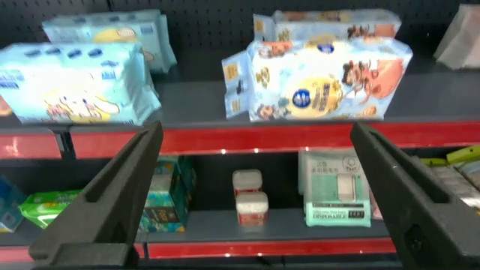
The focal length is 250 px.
How far does the blue tissue pack at <295, 79> lie from the point of view of this shot?
(A) 0.521 m
(B) 0.332 m

B

Can u tell how long the blue tissue pack at <295, 79> is
(A) 0.123 m
(B) 0.245 m

B

I'm curious how wide the blue tissue pack at <295, 79> is.
(A) 0.052 m
(B) 0.108 m

B

Camera-wise, the teal box at <166, 211> or the light blue pack at <72, 82>, which is closer?
(A) the light blue pack
(B) the teal box

A

